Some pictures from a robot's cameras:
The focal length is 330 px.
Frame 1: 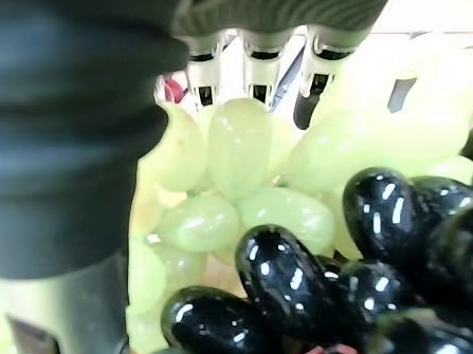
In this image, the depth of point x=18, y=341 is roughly 6.4 cm.
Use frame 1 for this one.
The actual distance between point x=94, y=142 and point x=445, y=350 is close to 7.4 cm.
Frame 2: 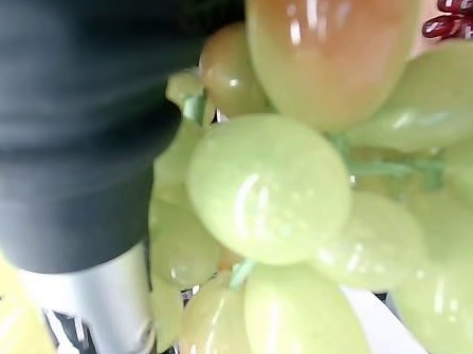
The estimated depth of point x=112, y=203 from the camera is 6.0 cm.
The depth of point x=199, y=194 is 7.6 cm.
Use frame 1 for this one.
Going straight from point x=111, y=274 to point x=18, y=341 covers 2.5 cm.
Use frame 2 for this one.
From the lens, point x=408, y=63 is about 8.1 cm away.
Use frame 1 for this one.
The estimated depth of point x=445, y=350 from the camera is 6.4 cm.
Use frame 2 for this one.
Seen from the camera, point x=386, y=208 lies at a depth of 7.8 cm.
